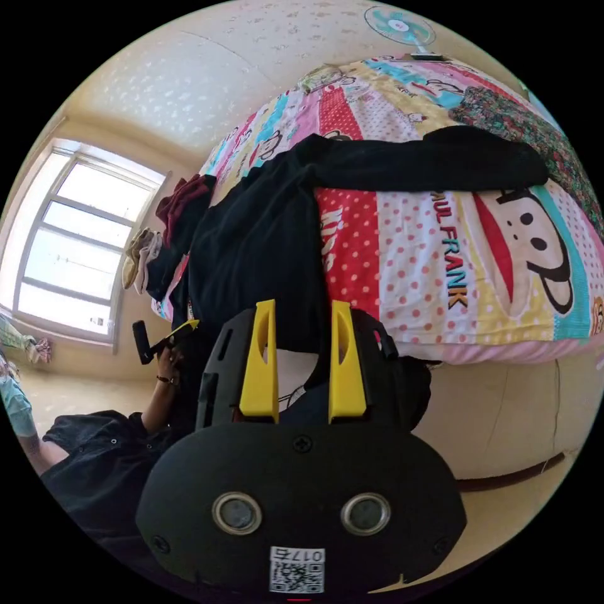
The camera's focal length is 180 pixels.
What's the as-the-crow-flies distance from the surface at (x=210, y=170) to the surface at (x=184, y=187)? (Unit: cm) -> The surface at (x=184, y=187) lies at a distance from the surface at (x=210, y=170) of about 58.2 centimeters.
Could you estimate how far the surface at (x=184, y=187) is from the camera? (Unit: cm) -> The surface at (x=184, y=187) appears at a camera distance of 50.3 centimeters.
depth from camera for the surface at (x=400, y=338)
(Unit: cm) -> The surface at (x=400, y=338) sits 16.1 centimeters from the camera.
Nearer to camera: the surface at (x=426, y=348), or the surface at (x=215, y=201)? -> In this photo, of the surface at (x=426, y=348) and the surface at (x=215, y=201), the one closer to the camera is the surface at (x=426, y=348).
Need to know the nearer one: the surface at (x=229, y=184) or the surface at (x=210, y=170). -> Comparing the surface at (x=229, y=184) and the surface at (x=210, y=170), the smaller distance from the camera belongs to the surface at (x=229, y=184).
